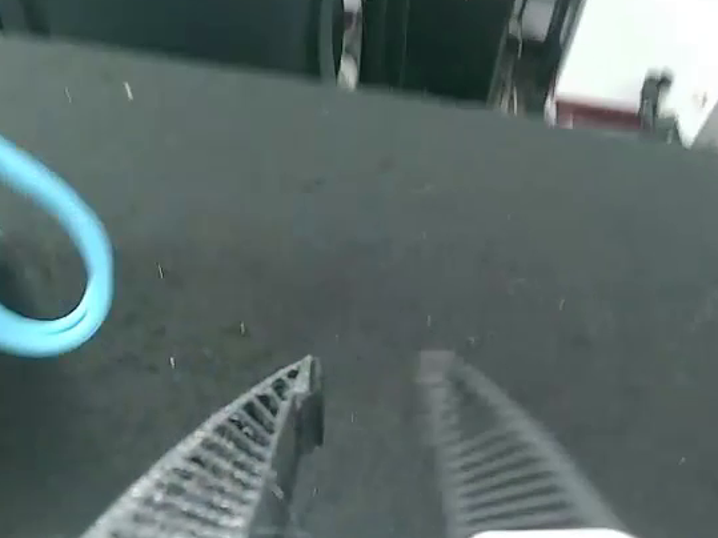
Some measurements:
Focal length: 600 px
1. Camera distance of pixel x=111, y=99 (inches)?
Close to 15.4 inches.
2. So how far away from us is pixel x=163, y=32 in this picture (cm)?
I'd say 49.8 centimeters.
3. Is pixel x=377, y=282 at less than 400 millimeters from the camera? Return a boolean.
true
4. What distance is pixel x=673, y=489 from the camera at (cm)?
Roughly 23.6 centimeters from the viewpoint.
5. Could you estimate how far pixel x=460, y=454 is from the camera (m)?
About 0.101 meters.
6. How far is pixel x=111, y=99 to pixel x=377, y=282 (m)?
Just about 0.224 meters.
